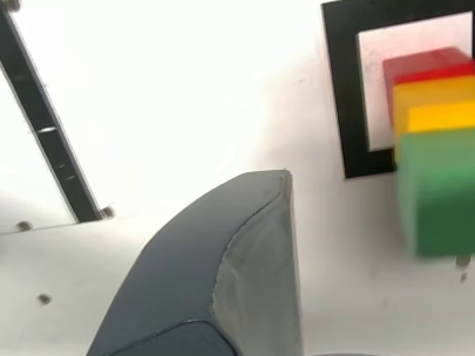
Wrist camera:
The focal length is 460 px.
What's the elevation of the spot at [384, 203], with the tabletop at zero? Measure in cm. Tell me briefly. It's 0.0 cm up.
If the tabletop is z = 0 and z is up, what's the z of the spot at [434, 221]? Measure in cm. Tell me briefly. Its height is 11.3 cm.
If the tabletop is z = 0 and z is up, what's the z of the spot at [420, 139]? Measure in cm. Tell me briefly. It's 8.5 cm up.
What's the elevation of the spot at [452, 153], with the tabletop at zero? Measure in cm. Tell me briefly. Its height is 10.2 cm.
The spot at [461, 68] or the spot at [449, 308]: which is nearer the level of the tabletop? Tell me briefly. It's the spot at [449, 308].
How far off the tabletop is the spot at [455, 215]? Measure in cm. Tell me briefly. Its height is 11.3 cm.
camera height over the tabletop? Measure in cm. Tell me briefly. The camera is at 27.1 cm.
